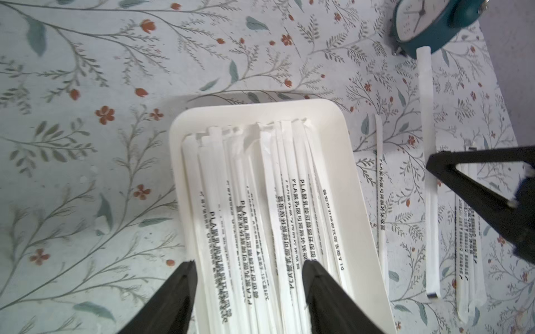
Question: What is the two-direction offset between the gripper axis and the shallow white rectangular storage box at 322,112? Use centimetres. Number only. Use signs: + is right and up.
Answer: (+7.6, +4.2)

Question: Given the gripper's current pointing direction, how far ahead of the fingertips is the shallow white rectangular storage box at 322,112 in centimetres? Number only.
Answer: 15.8

